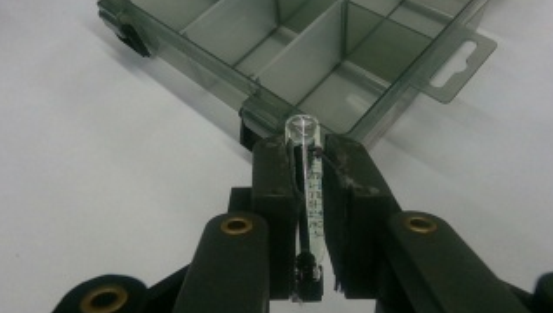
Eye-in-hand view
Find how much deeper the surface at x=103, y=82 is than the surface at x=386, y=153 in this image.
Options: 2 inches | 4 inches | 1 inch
2 inches
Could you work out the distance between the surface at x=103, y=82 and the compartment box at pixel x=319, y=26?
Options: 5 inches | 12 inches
5 inches
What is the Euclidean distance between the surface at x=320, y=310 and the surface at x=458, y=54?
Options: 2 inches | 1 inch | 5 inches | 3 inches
5 inches
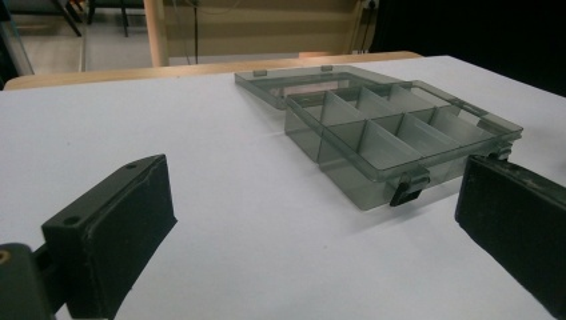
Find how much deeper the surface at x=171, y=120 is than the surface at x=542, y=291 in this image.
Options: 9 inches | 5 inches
9 inches
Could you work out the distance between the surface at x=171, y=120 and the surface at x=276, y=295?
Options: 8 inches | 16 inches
8 inches
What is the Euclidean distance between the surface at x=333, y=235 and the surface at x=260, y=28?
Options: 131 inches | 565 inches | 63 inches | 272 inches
63 inches
